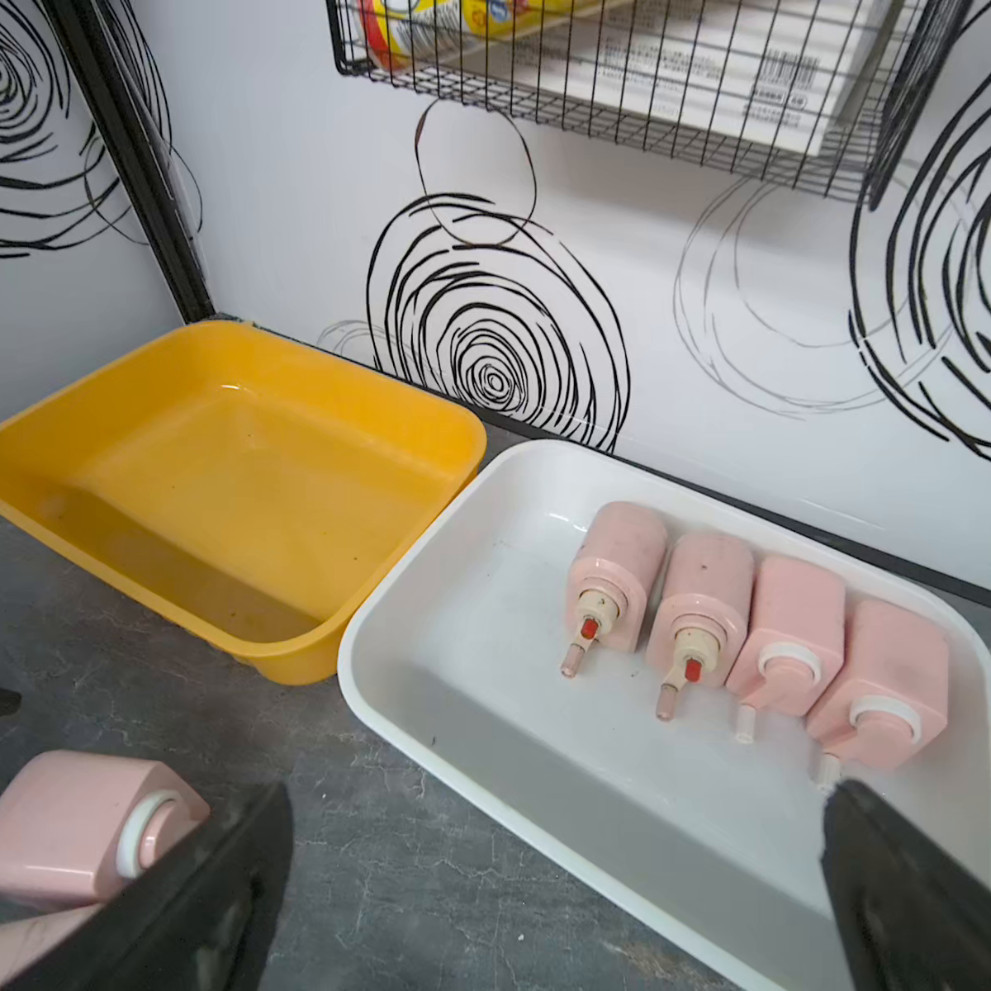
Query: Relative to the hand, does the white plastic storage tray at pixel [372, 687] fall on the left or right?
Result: Left.
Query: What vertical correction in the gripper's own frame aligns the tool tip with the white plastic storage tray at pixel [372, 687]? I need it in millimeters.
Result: Down: 159 mm.
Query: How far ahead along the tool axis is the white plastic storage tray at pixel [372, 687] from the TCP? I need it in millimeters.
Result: 186 mm.
